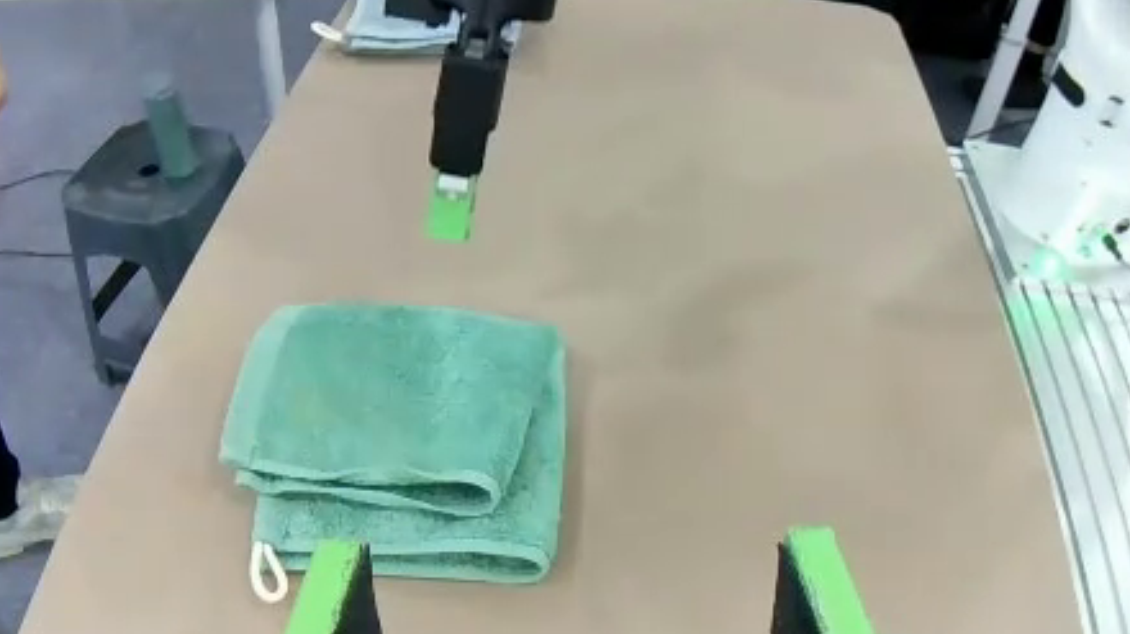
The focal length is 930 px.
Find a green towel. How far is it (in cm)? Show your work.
Location: (404, 473)
Endpoints: (225, 430), (566, 450)
Size in pixels = √((566 − 225)² + (450 − 430)²) = 342 px
Real size ≈ 19.6 cm
Distance = focal length × real size / size in pixels = 930 × 19.6 / 342 = 53.3 cm
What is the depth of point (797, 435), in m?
0.565
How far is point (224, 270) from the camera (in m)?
0.632
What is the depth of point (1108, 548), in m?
0.677
